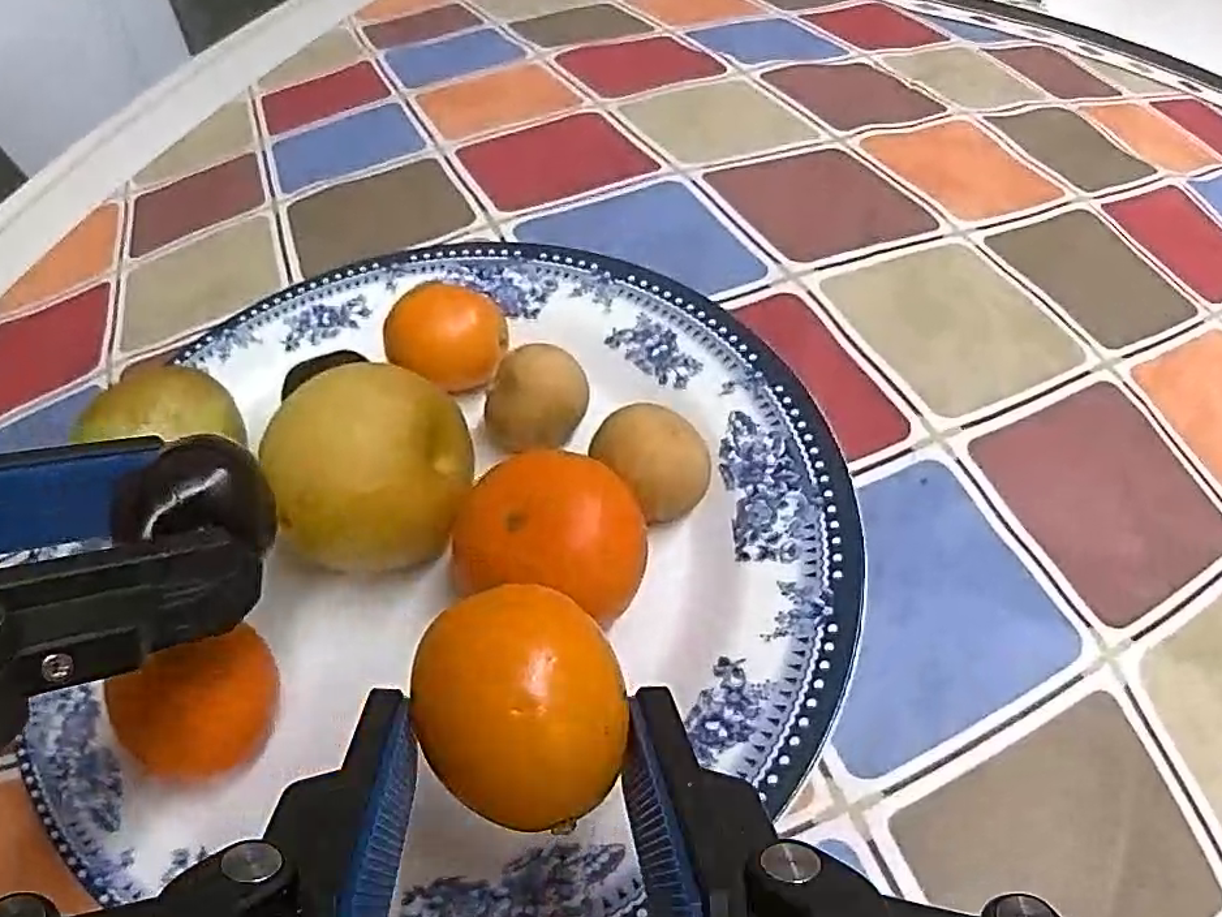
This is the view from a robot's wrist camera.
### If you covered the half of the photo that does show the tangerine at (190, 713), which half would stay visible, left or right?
right

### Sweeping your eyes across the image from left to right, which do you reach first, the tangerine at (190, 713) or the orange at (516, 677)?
the tangerine

